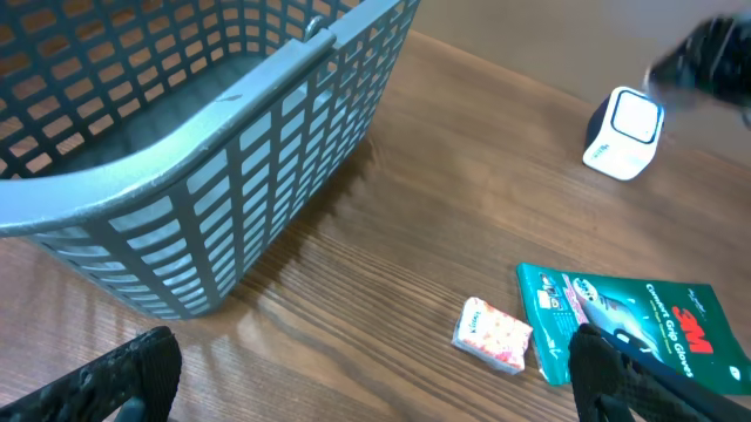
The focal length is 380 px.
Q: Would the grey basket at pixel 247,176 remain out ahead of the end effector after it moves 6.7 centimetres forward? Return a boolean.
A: true
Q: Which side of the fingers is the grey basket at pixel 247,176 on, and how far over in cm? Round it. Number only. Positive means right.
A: -7
